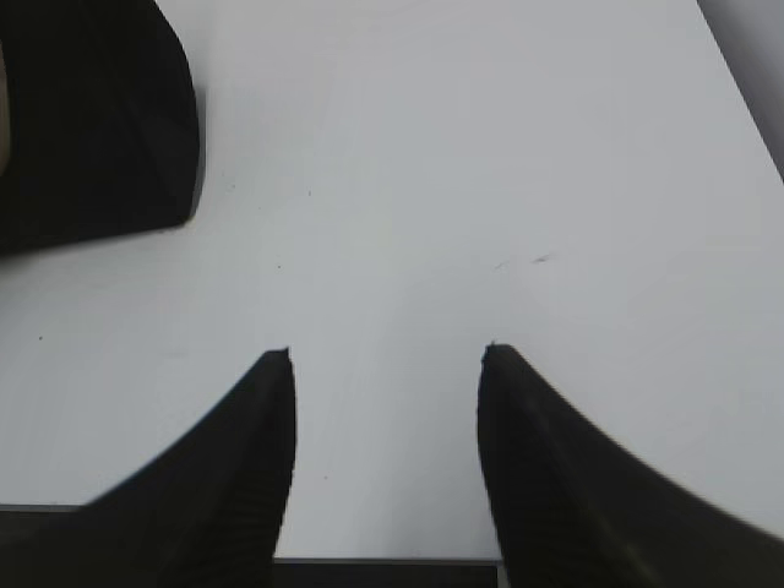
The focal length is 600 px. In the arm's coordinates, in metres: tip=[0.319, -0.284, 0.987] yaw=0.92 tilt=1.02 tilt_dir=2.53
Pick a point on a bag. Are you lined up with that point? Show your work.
Bag: at (92, 110)
Spot straight below the gripper: (407, 565)
Gap right in the image ≈ -0.179 m
Gap up in the image ≈ 0.240 m
Image right, in the arm's axes = (cos(yaw), sin(yaw)) = (cos(0.92), sin(0.92)) = (0.606, 0.796)
Image up, in the arm's axes = (-sin(yaw), cos(yaw)) = (-0.796, 0.606)
Move = gap right × image right + gap up × image up = -0.179 × (0.606, 0.796) + 0.240 × (-0.796, 0.606) = (-0.300, 0.003) m
Target = tip + move = (0.319, -0.284) + (-0.300, 0.003) = (0.019, -0.281) m
Distance to move = √((-0.300)² + 0.003²) = 0.300 m
Lined up (within 0.02 m)? 0.300 ≥ 0.02, so no
